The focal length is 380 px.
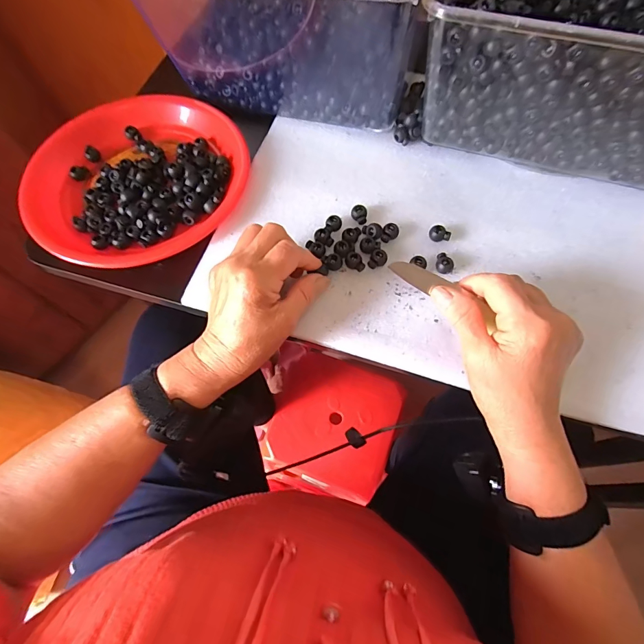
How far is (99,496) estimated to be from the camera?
287mm

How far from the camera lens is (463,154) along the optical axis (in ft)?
1.377

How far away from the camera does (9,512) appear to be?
0.258 m

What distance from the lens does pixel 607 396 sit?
1.003 feet

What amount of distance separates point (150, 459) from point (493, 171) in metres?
0.432

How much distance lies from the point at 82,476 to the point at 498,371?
0.989 ft

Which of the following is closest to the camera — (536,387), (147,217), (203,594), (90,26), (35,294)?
(203,594)

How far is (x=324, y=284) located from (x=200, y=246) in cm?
13.0

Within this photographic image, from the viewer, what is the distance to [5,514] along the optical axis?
0.257 m

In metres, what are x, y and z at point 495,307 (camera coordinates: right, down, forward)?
(0.124, -0.011, 0.275)

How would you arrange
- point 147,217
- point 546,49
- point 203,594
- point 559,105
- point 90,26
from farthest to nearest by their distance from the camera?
point 90,26, point 147,217, point 559,105, point 546,49, point 203,594

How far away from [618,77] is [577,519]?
32.6 cm

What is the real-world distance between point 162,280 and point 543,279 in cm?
36.3

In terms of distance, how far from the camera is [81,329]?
1071 millimetres

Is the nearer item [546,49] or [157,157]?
[546,49]

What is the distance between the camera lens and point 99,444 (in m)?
0.279

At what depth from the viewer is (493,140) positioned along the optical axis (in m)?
0.382

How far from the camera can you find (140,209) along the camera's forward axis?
1.270ft

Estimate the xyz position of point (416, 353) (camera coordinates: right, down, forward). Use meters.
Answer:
(0.080, 0.027, 0.327)

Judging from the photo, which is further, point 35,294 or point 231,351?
point 35,294

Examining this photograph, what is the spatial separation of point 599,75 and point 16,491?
0.526 metres

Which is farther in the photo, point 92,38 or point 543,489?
point 92,38

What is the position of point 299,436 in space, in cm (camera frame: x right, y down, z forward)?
(-4.5, 23.0, 77.4)
